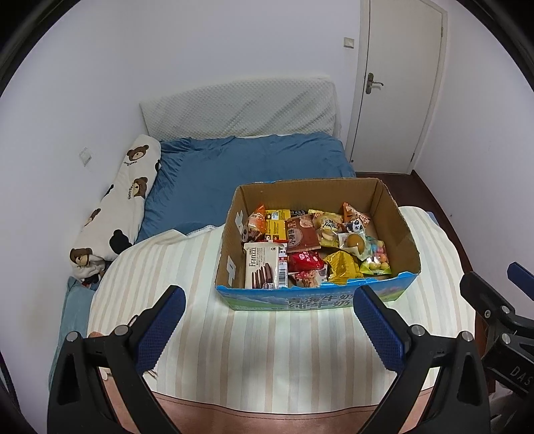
The physical width of the brown-red snack packet seen at [303, 238] comes out to 6 centimetres.
Between the striped bedspread seen at [312, 361] and the brown-red snack packet seen at [303, 238], the one more in the foreground is the striped bedspread.
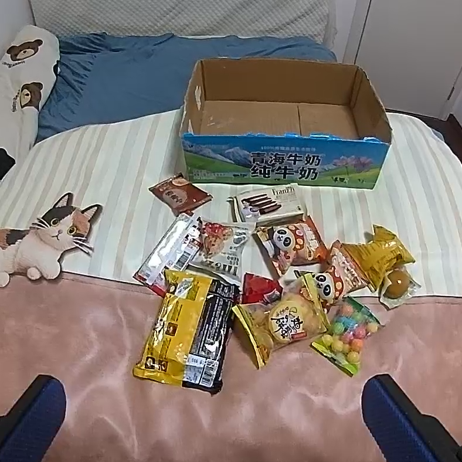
The physical width of the yellow snack bag seen at [186, 345] comes out to 9 centimetres.
Between the yellow snack bag seen at [186, 345] and the cardboard box seen at [261, 121], the one more in the foreground is the yellow snack bag.
